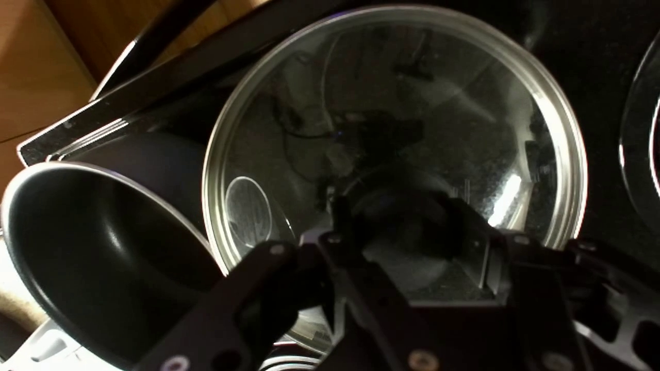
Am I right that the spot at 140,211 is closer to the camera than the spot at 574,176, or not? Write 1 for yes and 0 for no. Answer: 0
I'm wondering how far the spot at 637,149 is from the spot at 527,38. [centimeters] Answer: It comes to 9.4 cm.
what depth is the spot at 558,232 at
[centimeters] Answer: It's about 18.4 cm away.
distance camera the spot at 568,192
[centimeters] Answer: 17.9 cm from the camera.
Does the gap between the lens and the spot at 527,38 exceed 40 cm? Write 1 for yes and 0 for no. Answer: 0
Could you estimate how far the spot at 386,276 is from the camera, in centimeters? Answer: 9.9 cm, roughly.
